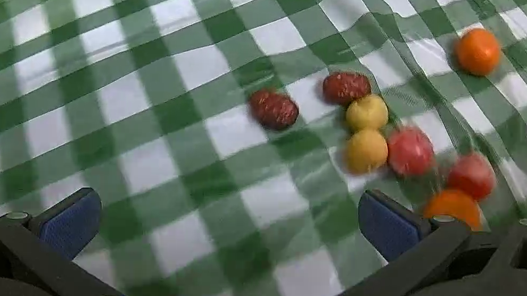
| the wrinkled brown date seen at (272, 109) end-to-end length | 3 cm |
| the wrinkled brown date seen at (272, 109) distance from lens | 25 cm |
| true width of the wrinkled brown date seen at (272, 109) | 2 cm |
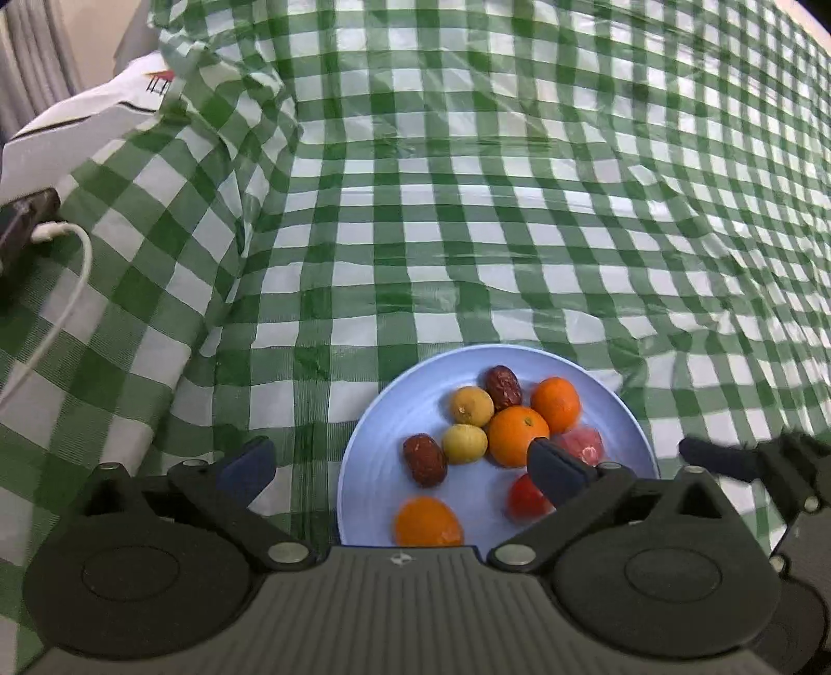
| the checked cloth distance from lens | 38 cm |
